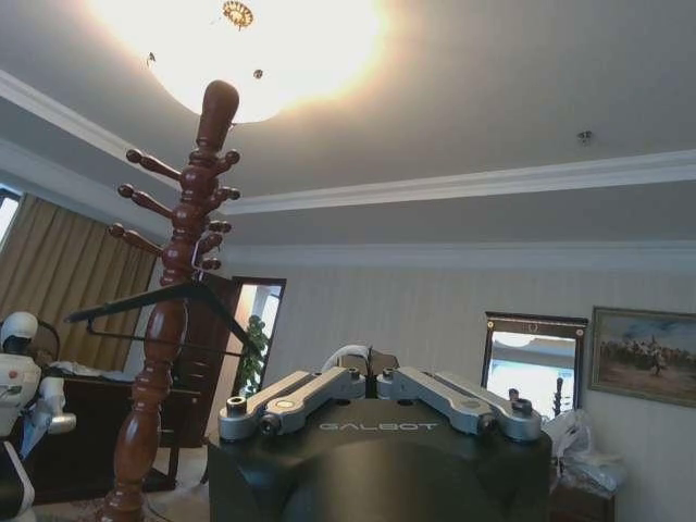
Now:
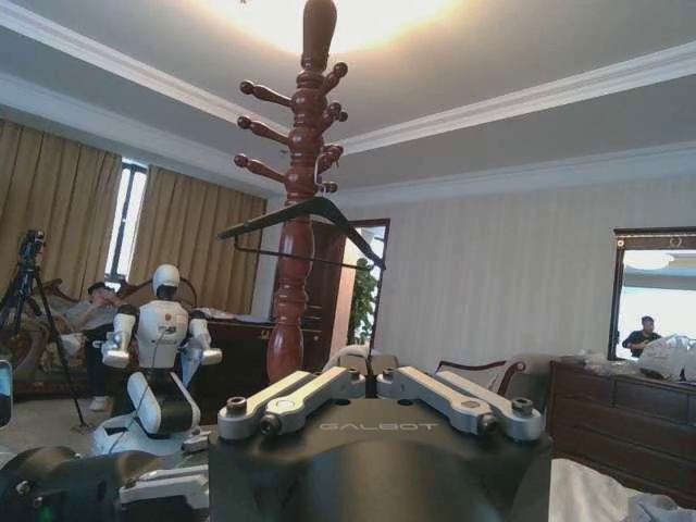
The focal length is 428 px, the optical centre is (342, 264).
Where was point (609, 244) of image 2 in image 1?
[481, 323]
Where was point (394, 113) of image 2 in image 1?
[298, 181]
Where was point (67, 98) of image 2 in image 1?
out of view
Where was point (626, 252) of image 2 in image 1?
[495, 333]
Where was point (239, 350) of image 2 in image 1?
[101, 414]
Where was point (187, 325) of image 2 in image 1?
[38, 384]
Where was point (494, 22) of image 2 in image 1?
[393, 119]
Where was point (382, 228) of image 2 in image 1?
[277, 288]
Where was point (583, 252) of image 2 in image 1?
[459, 329]
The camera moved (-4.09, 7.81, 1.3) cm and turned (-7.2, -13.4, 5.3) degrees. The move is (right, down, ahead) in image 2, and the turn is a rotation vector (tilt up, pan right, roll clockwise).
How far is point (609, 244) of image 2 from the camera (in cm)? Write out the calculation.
In image 1: (481, 323)
Lens distortion: small
Corrected for the turn = (481, 323) rotated by (7.2, 13.4, -5.3) degrees = (604, 253)
Parallax in y = 253 − 244 = 9 px, too small to triangulate
Depth by eye ≈ 317.5 cm
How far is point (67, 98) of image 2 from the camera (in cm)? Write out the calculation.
In image 1: out of view, so can't triangulate
Depth by eye ≈ 363.8 cm
